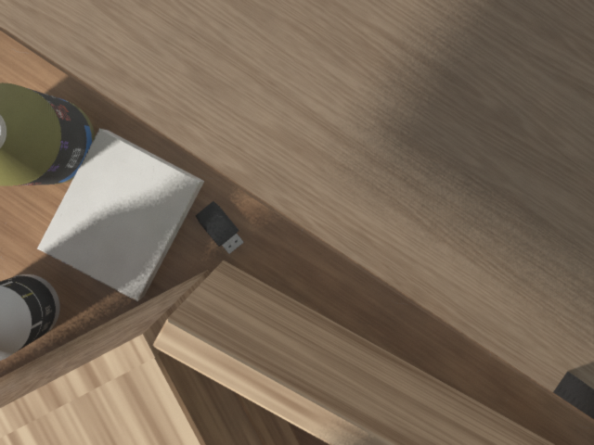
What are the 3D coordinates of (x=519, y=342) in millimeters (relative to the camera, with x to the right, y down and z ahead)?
(326, 177, 1668)

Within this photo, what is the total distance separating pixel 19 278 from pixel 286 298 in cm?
19.5

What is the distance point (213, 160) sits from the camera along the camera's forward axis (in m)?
1.659

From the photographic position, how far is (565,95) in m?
1.653

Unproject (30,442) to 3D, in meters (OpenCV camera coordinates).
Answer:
(-0.119, 0.098, 0.506)

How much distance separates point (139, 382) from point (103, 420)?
0.077 ft

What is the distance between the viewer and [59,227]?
824 millimetres

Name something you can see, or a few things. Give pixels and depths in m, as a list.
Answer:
- plug [219, 227]: 0.850 m

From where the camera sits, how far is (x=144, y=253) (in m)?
0.825

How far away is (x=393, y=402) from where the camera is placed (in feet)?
2.053

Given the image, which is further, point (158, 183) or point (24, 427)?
point (158, 183)

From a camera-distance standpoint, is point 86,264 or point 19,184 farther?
point 86,264

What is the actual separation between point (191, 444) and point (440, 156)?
3.925ft

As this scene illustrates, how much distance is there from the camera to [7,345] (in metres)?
0.746

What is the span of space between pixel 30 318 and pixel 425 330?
0.964 ft

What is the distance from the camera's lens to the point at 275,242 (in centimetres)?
86.0

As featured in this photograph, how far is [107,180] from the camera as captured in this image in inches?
32.38

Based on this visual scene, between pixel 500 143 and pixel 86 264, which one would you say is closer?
pixel 86 264
